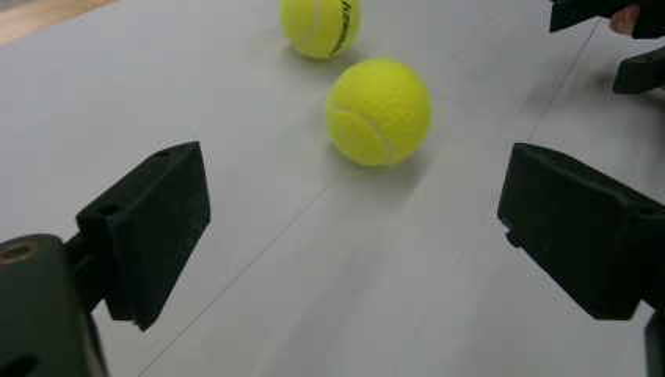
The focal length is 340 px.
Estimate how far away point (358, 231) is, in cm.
20.4
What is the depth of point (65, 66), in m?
0.273
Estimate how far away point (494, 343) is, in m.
0.171
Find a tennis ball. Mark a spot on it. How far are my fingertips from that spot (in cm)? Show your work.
Where the fingertips would meet: at (347, 173), depth ≈ 10.8 cm
Tennis ball: at (319, 21), depth ≈ 26.1 cm
Ahead = object depth − fingertip depth = 26.1 − 10.8 = 15.3 cm
Right of the fingertips ≈ -1.5 cm
Down from the fingertips ≈ -12.4 cm
Total distance = √(ahead² + right² + down²) = √(15.3² + (-1.5)² + (-12.4)²) = 19.8 cm
